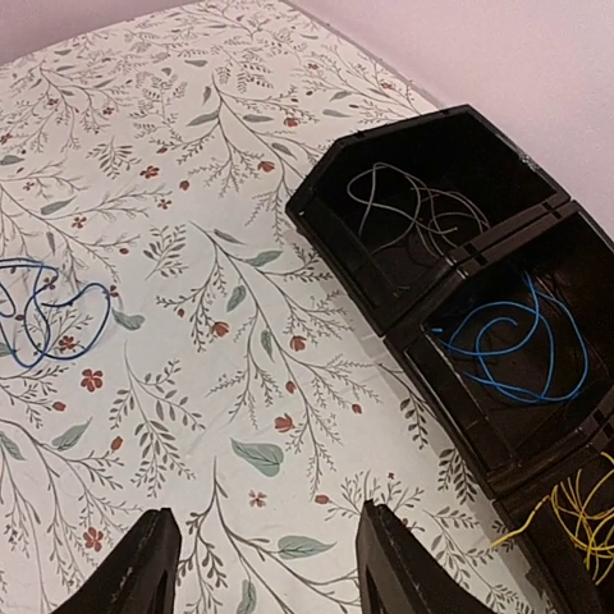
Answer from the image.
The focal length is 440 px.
### Which way should the gripper drift, right or left, to steer clear of the black plastic three-compartment bin at [415, 293]?
left

### With pixel columns counted from the left edge, is the black tray at [452, 147]'s column minus the centre column negative or positive?
positive

